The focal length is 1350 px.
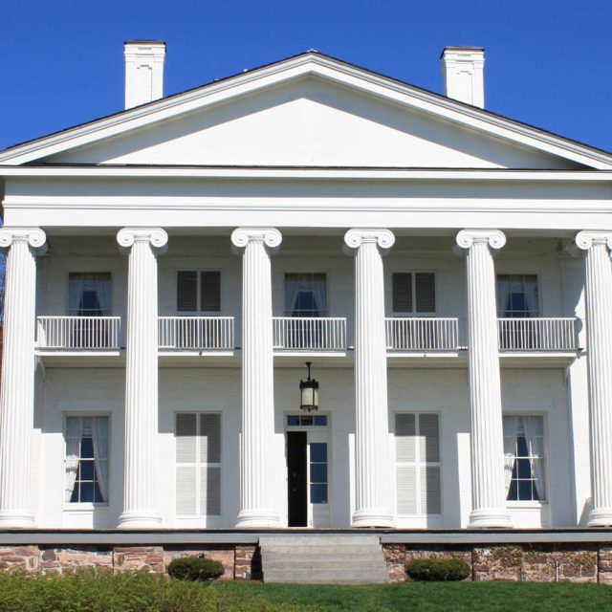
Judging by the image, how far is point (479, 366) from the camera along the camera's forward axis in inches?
1232

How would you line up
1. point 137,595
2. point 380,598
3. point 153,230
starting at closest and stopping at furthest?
point 137,595
point 380,598
point 153,230

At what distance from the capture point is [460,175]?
31.9 m

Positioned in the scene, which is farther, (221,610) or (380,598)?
(380,598)

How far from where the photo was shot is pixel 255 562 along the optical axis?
2750 centimetres

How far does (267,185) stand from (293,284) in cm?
369

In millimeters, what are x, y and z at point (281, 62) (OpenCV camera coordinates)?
(-573, -5722, 31812)

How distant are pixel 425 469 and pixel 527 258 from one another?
6095 millimetres

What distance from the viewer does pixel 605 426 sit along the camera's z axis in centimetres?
3116

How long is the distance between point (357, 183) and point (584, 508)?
9.89 metres

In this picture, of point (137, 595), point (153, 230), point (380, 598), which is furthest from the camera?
point (153, 230)

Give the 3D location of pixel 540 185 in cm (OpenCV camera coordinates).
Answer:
(560, -286, 3225)

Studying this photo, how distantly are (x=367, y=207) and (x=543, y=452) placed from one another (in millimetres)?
7886

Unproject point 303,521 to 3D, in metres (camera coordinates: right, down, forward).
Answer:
(-0.06, 5.37, 33.69)

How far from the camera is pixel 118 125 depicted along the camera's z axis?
31.5m

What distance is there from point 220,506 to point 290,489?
5.95 feet

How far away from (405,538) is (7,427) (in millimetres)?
9347

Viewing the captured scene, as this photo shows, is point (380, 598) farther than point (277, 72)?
No

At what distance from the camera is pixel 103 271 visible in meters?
34.5

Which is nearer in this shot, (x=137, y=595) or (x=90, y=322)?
(x=137, y=595)

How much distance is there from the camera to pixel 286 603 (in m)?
20.1

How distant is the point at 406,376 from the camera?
113 feet

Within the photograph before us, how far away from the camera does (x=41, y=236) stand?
1236 inches
